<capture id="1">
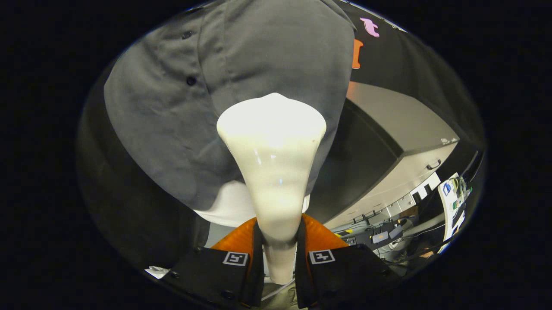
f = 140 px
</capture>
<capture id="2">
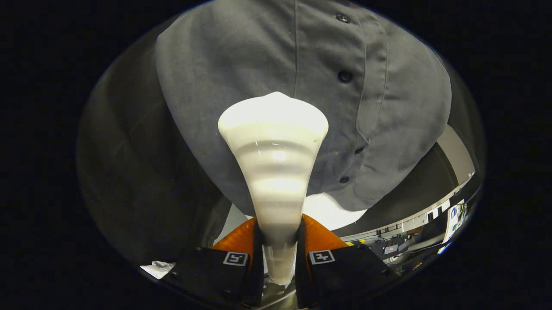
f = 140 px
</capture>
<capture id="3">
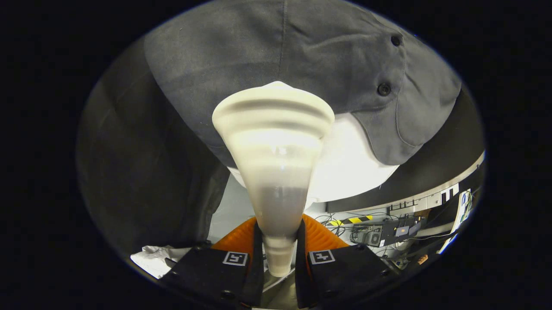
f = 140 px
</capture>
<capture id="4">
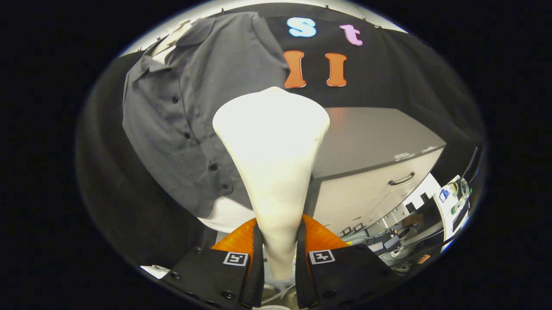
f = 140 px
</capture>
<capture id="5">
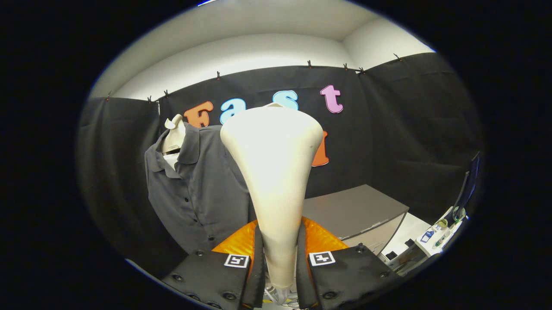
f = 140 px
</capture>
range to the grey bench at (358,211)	0.521 metres.
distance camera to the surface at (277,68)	1.054 metres.
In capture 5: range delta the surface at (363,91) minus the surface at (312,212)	0.577 metres.
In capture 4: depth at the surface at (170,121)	0.216 metres.
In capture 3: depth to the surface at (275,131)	0.081 metres.
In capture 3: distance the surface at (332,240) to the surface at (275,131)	0.090 metres.
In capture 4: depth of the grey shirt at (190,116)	0.224 metres.
